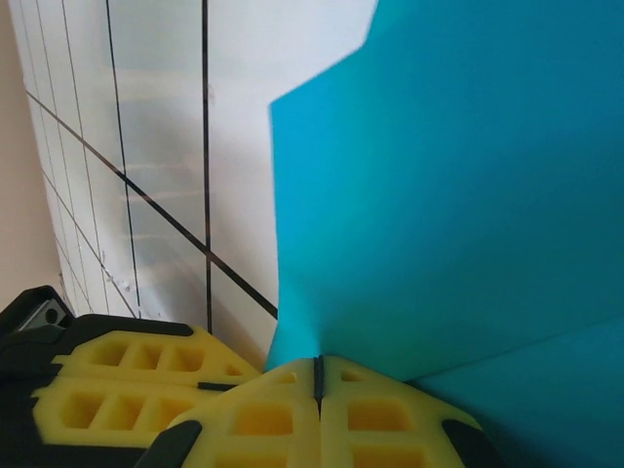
What's the depth to the spot at pixel x=239, y=105 in centimeters? Roughly is fine.
11 cm.
Say how far the spot at pixel x=223, y=247 is from the spot at pixel x=183, y=227. Measure in centimeters. Roughly is fine.
3 cm.
How far is the spot at pixel x=337, y=314 from where the picture was taken in centimeters? Roughly is fine.
9 cm.
